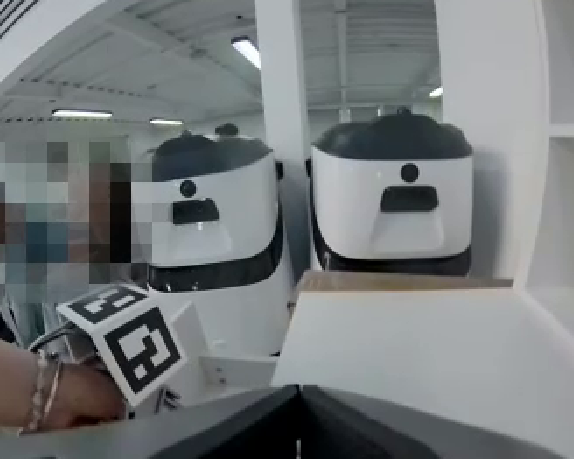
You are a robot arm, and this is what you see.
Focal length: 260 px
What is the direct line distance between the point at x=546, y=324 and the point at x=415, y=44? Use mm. About 4262 millimeters apart.
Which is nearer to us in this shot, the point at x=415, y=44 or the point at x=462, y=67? The point at x=462, y=67 sits closer.
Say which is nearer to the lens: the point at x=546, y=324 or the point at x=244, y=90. The point at x=546, y=324 is closer to the camera.
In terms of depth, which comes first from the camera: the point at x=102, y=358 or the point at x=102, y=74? The point at x=102, y=358, I think.
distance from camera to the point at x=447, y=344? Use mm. It's 261 millimeters away.
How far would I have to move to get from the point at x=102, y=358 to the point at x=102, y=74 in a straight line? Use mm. Close to 4378 millimeters.
